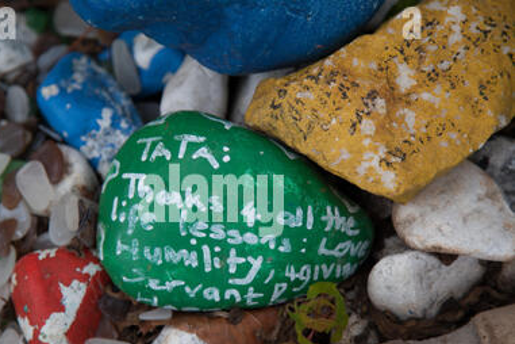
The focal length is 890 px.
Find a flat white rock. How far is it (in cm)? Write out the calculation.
Pixel: (419, 283)
Edge pixels: (368, 291), (483, 274)
Size in the image = √((483 − 368)² + (291 − 274)²) = 116 px
True size ≈ 5.7 cm
Depth = focal length × true size ÷ size in the image = 890 × 5.7 ÷ 116 = 43.7 cm
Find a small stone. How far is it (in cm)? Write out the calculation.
Pixel: (88, 109)
Edge pixels: (57, 64), (116, 151)
Size in the image = √((116 − 57)² + (151 − 64)²) = 105 px
True size ≈ 5.9 cm
Depth = focal length × true size ÷ size in the image = 890 × 5.9 ÷ 105 = 50.0 cm
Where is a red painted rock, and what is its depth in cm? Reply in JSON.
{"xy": [58, 304], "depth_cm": 45.8}
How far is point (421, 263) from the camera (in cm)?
43.1
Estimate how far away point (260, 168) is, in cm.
42.7
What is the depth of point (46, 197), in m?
0.488
